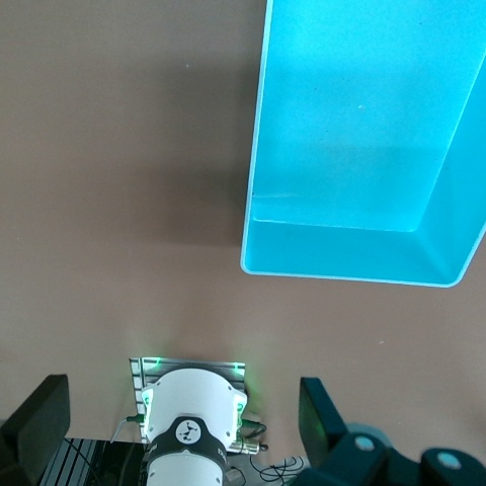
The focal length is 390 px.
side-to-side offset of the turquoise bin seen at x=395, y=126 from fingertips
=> 21.4 centimetres to the right.
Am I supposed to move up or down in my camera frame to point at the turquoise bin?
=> Up.
